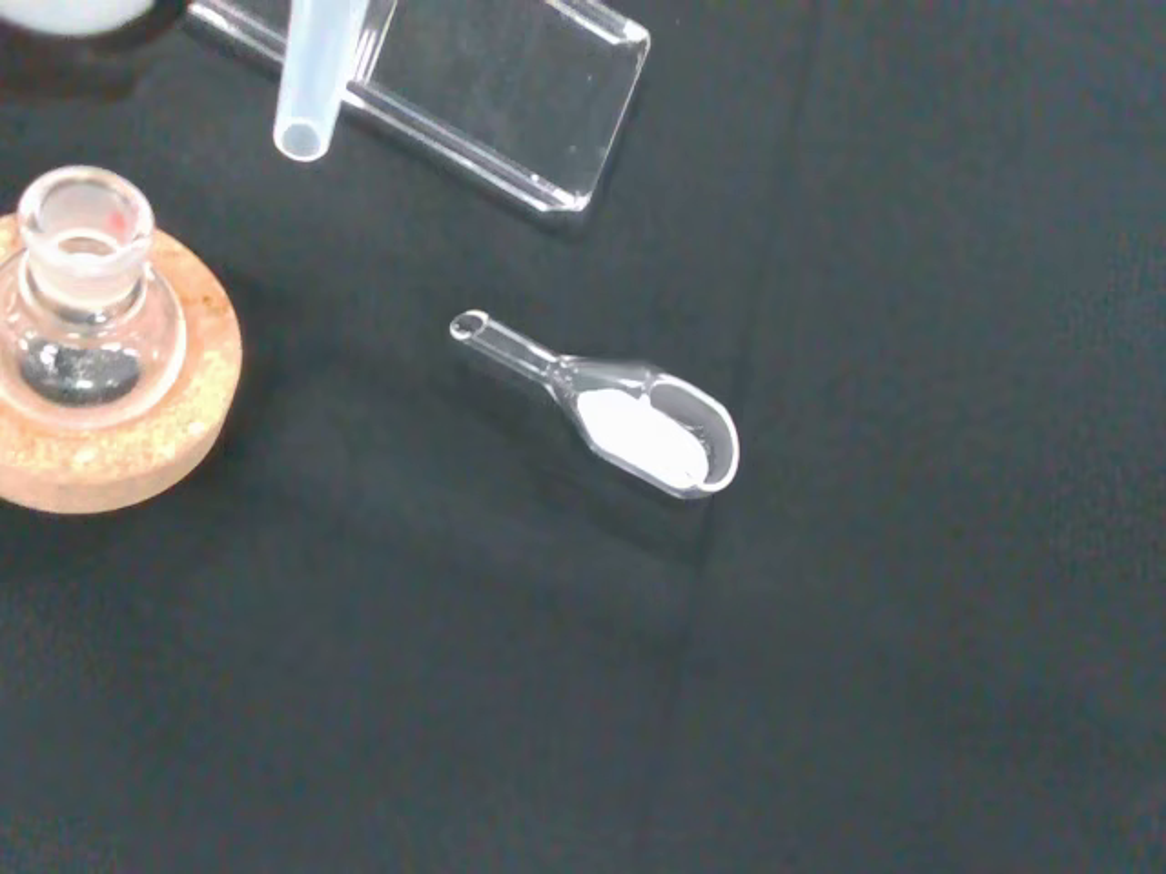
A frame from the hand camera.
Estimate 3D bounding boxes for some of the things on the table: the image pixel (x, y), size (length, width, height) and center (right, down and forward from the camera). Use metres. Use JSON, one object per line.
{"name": "glass weighing scoop", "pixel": [653, 425], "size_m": [0.105, 0.030, 0.025], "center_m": [0.005, -0.013, 0.370]}

